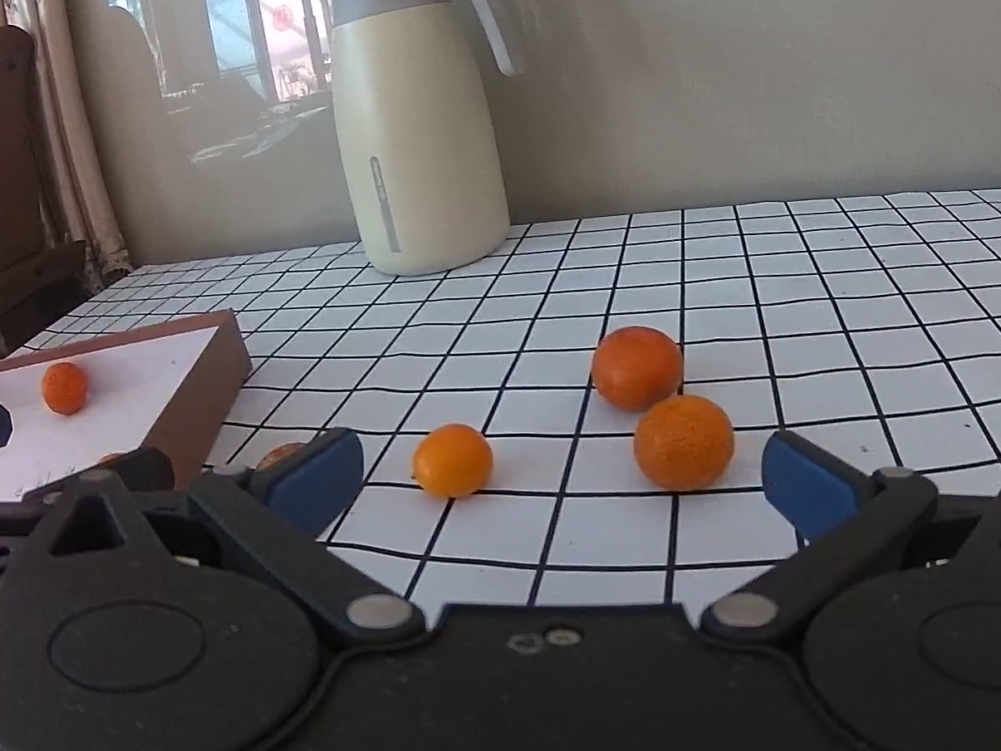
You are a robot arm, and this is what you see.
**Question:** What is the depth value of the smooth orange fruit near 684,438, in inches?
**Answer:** 8.8 in

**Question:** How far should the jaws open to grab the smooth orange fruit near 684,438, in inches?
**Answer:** 1.5 in

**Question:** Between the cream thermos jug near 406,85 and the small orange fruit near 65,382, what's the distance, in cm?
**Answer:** 34.9 cm

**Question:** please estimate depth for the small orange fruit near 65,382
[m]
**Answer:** 0.340 m

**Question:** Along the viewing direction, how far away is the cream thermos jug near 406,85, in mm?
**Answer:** 449 mm

